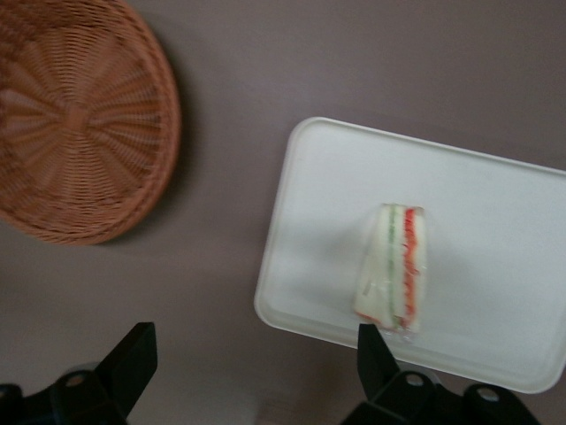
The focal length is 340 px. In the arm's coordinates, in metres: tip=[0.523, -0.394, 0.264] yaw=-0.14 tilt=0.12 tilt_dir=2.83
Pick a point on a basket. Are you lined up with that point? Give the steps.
Basket: at (91, 115)
Going straight down, the gripper lands at: (299, 228)
Gap right in the image ≈ -0.252 m
Gap up in the image ≈ 0.141 m
Image right, in the arm's axes = (cos(yaw), sin(yaw)) = (cos(-0.14), sin(-0.14)) = (0.990, -0.140)
Image up, in the arm's axes = (-sin(yaw), cos(yaw)) = (0.140, 0.990)
Move = gap right * image right + gap up * image up = -0.252 * (0.990, -0.140) + 0.141 * (0.140, 0.990) = (-0.230, 0.175) m
Target = tip + move = (0.523, -0.394) + (-0.230, 0.175) = (0.293, -0.219) m
Length of the move = sqrt((-0.230)^2 + 0.175^2) = 0.289 m
Lined up (within 0.02 m)? 0.289 >= 0.02, so no
